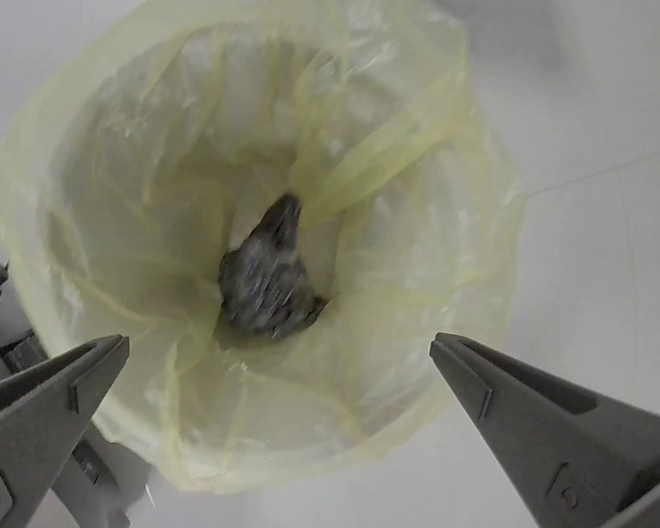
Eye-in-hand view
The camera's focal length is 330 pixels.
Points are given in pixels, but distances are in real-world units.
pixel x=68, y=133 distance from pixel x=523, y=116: 518 millimetres
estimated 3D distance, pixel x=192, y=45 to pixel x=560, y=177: 500 millimetres
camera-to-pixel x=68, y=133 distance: 125 millimetres
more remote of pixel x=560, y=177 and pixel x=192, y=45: pixel x=560, y=177
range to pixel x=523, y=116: 406 millimetres
